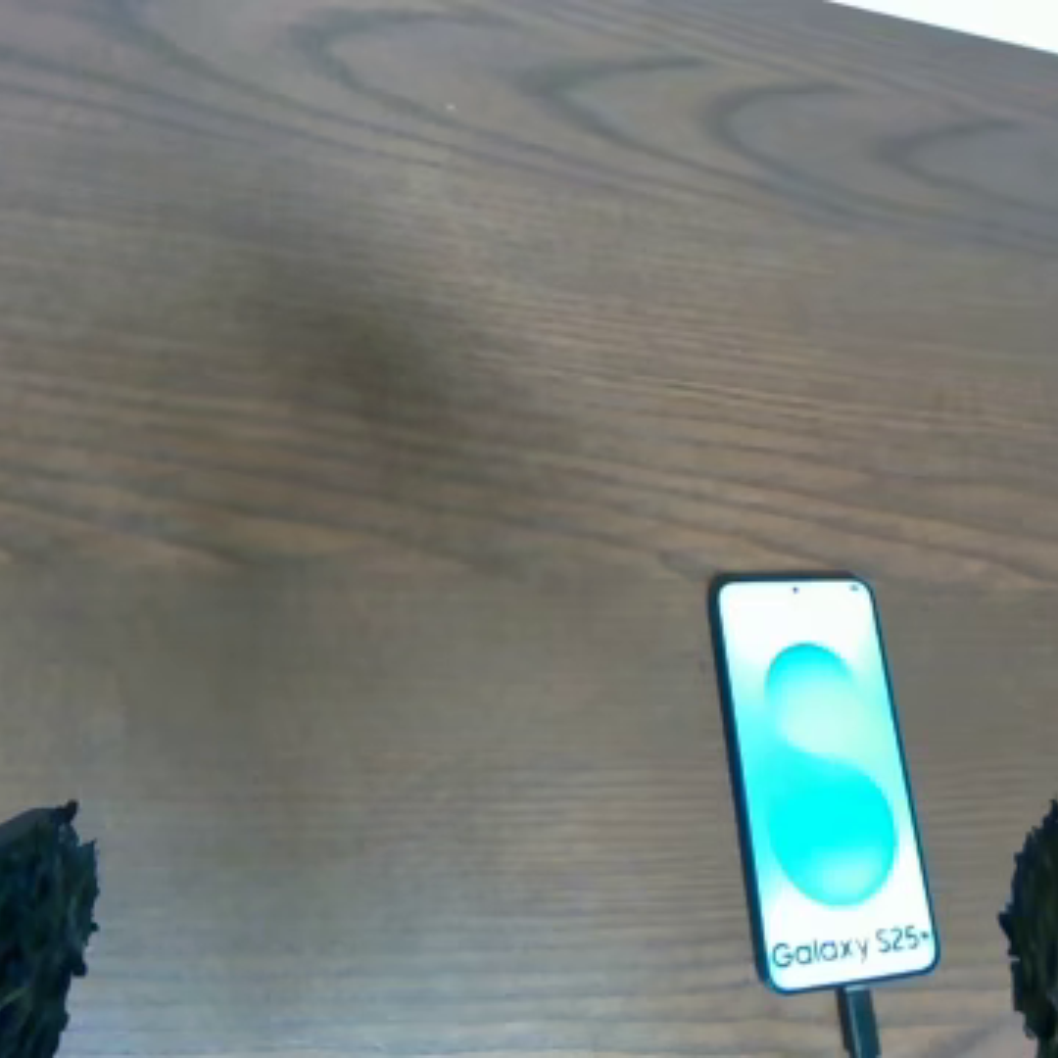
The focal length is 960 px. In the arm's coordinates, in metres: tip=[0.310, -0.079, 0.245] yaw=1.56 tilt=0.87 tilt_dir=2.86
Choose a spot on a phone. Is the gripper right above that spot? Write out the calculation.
Phone: at (841, 921)
Going straight down, the gripper lands at: (329, 894)
Offset right in the picture ≈ 0.190 m
Offset up in the picture ≈ -0.008 m
Picture right, in the arm's axes = (cos(yaw), sin(yaw)) = (cos(1.56), sin(1.56)) = (0.011, 1.000)
Picture up, in the arm's axes = (-sin(yaw), cos(yaw)) = (-1.000, 0.011)
Move = offset right · picture right + offset up · picture up = 0.190 · (0.011, 1.000) + (-0.008) · (-1.000, 0.011) = (0.010, 0.190) m
Goal = tip + move = (0.310, -0.079) + (0.010, 0.190) = (0.320, 0.111) m
Distance to move = √(0.010² + 0.190²) = 0.190 m
Lined up (within 0.02 m)? 0.190 ≥ 0.02, so no
